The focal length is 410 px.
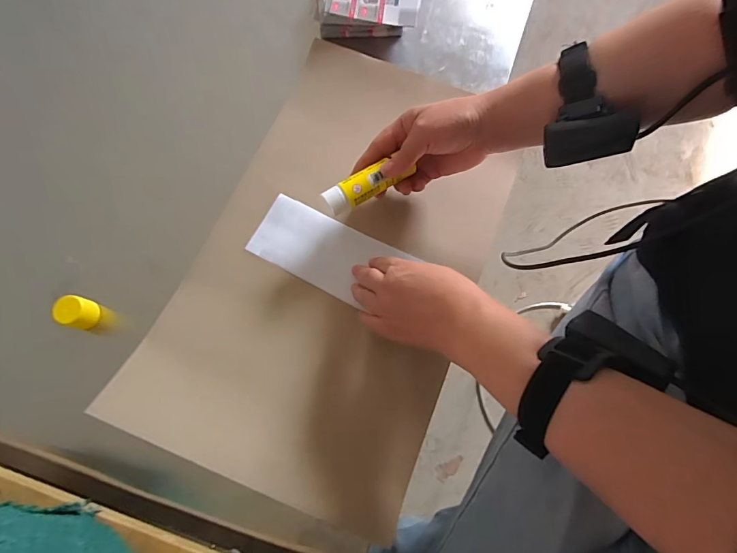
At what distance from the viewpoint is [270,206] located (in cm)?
48.5

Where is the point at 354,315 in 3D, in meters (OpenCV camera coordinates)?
(-0.015, 0.042, 0.439)

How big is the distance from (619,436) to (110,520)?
14.87 inches

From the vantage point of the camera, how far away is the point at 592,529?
311 mm

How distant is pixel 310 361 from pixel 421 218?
0.682 ft

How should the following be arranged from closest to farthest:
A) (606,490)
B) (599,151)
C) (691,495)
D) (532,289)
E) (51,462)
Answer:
(691,495) → (606,490) → (599,151) → (51,462) → (532,289)

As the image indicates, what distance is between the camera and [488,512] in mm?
353

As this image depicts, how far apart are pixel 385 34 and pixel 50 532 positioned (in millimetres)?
616

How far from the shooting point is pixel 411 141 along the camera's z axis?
393 mm

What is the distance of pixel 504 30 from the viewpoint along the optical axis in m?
0.568

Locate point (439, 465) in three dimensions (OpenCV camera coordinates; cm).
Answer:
(14.0, 37.2, 81.1)

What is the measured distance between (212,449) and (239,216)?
0.250 m

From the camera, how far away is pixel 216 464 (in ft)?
1.222

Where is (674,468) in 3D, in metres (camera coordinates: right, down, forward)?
(0.151, 0.095, 0.203)

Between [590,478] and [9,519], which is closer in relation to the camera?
[590,478]

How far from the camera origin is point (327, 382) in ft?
1.355

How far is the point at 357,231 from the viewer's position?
474 millimetres

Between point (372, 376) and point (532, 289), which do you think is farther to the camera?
point (532, 289)

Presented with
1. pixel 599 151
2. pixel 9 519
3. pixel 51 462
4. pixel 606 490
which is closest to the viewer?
pixel 606 490

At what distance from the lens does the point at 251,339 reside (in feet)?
1.405

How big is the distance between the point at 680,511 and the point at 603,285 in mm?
212

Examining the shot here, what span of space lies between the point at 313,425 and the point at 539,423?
0.697ft
